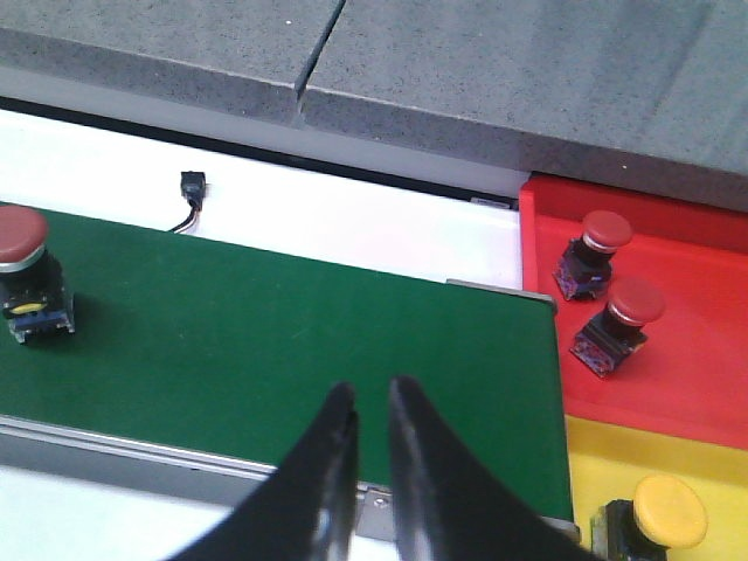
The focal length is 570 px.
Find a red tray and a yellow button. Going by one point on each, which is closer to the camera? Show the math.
Red tray: pixel (681, 386), depth ≈ 43.9 cm
Yellow button: pixel (669, 511), depth ≈ 29.9 cm
Depths: 29.9 < 43.9
Closer to the camera: yellow button
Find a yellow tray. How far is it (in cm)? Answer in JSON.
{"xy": [611, 456], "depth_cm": 39.1}
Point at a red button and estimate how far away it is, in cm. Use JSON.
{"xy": [25, 228], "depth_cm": 29.9}
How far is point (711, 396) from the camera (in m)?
0.435
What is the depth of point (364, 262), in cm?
49.4
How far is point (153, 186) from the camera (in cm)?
52.7
